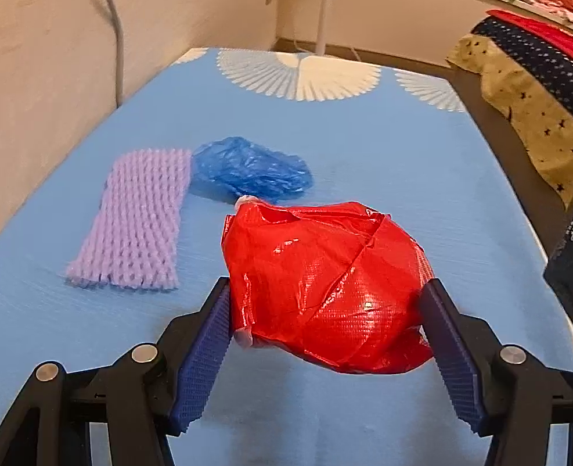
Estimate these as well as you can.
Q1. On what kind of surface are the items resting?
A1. A blue tabletop with pale fan-shaped patterns at its far edge

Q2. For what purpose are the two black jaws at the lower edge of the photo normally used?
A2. Gripping and picking up objects

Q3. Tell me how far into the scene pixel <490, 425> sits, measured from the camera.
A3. around 6.1 cm

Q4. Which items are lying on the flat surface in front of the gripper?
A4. A shiny red packet-like item, a crumpled blue item and a ribbed pale purple piece

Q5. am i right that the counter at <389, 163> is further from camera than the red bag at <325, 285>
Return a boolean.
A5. true

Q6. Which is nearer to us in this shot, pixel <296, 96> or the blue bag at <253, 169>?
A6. the blue bag at <253, 169>

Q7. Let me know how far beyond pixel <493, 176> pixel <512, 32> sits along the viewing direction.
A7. around 35.8 cm

